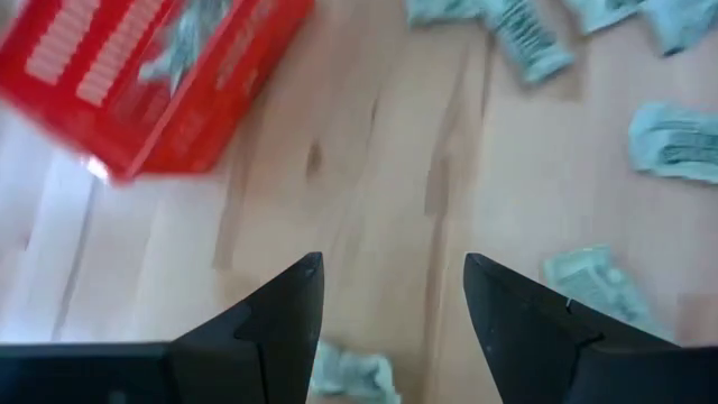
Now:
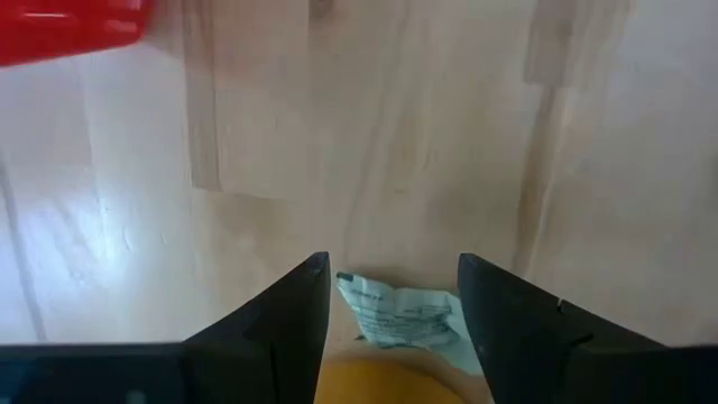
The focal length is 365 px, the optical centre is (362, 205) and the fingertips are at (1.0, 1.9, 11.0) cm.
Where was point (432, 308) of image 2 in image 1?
[365, 367]
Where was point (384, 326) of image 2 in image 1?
[328, 379]
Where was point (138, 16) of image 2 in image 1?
[211, 161]
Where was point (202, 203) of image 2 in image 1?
[214, 279]
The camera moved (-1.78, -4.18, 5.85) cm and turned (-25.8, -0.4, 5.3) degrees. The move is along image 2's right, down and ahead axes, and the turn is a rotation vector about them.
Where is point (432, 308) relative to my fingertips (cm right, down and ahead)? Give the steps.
In image 1: (365, 367)
Lens distortion: small
Corrected for the turn = (365, 367) rotated by (25.8, 0.4, -5.3) degrees = (374, 192)
Disparity in y = 192 - 308 = -116 px
Pixels from centre = 192 - 205 = -13 px
Depth = (focal length × move down - pixels from centre × move ahead) / disparity = (365 × (-4.18) - (-13) × 5.85) / (-116) = (-1525.7 - (-76.05)) / (-116) = -1449.65 / (-116) = 12.5 cm
Right of the camera = (x - centre x) × depth / focal length = (432 - 362) × 12.5 / 365 = 2.4 cm
Down from the camera = (y - centre y) × depth / focal length = (308 - 205) × 12.5 / 365 = 3.5 cm
Offset = (right, down, depth) - fingertips = (2.4, 3.5, 12.5) - (1.0, 1.9, 11.0) = (1.4, 1.6, 1.5) cm
Is that point where the fingertips would close? no
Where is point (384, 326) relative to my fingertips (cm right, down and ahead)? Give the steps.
In image 1: (328, 379)
Lens distortion: small
Corrected for the turn = (328, 379) rotated by (25.8, 0.4, -5.3) degrees = (341, 205)
Disparity in y = 205 - 326 = -121 px
Pixels from centre = 205 - 205 = 0 px
Depth = (focal length × move down - pixels from centre × move ahead) / disparity = (365 × (-4.18) - 0 × 5.85) / (-121) = (-1525.7 - 0) / (-121) = -1525.7 / (-121) = 12.6 cm
Right of the camera = (x - centre x) × depth / focal length = (384 - 362) × 12.6 / 365 = 0.8 cm
Down from the camera = (y - centre y) × depth / focal length = (326 - 205) × 12.6 / 365 = 4.2 cm
Offset = (right, down, depth) - fingertips = (0.8, 4.2, 12.6) - (1.0, 1.9, 11.0) = (-0.2, 2.3, 1.6) cm
Is that point where the fingertips would close? no
